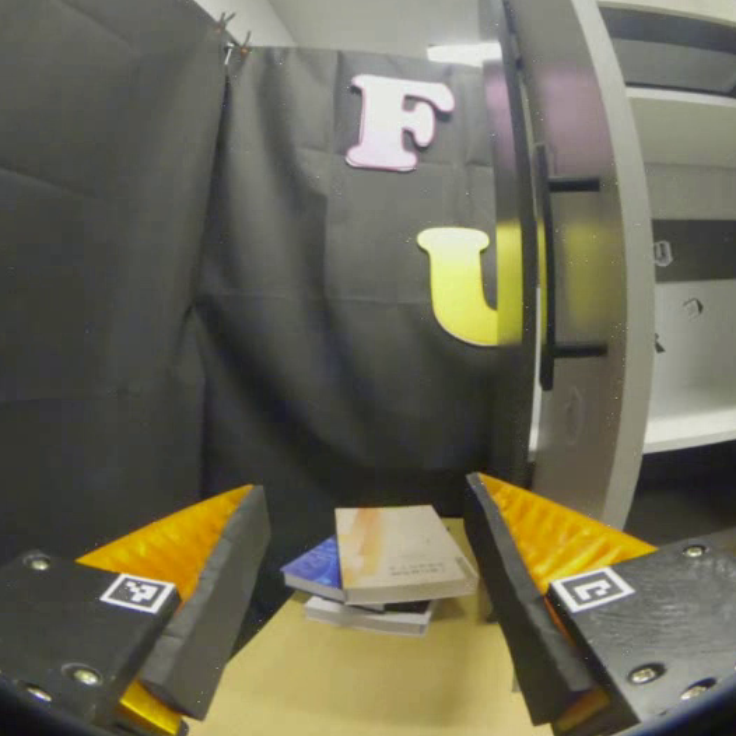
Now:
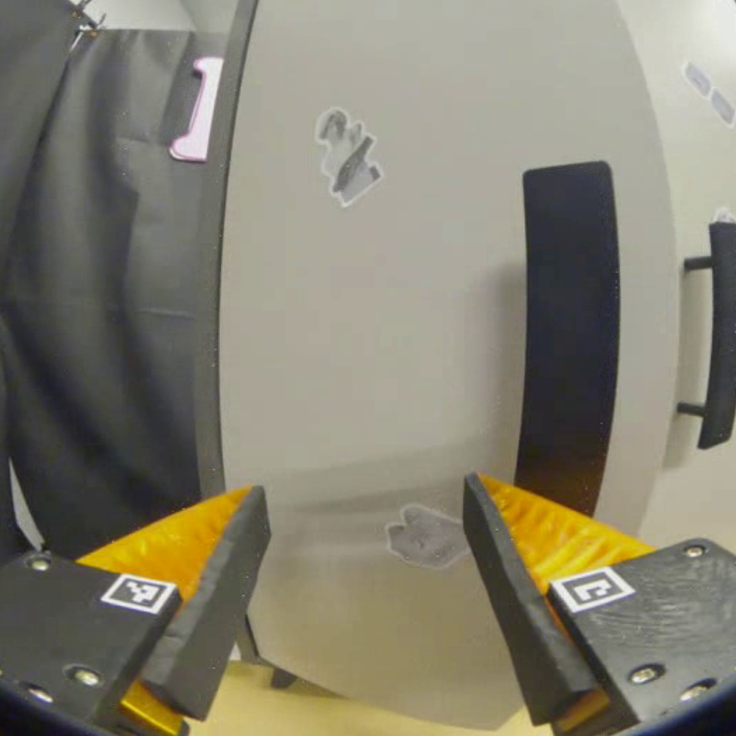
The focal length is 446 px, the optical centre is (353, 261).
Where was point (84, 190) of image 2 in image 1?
[273, 194]
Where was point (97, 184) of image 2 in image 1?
[284, 188]
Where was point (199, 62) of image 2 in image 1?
[355, 79]
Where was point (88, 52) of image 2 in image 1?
[246, 66]
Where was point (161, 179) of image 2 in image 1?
[343, 184]
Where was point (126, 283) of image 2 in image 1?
[325, 276]
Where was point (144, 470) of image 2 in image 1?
[347, 447]
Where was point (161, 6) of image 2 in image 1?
[264, 20]
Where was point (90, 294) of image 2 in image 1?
[291, 287]
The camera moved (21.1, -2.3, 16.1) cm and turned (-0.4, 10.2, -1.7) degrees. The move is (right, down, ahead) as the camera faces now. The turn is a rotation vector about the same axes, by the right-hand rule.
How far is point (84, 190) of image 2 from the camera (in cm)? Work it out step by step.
In image 1: (273, 194)
Lens distortion: too large to triangulate
Depth by eye ~ 82.7 cm
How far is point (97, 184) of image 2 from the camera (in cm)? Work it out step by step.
In image 1: (284, 188)
Lens distortion: too large to triangulate
Depth by eye ~ 83.9 cm
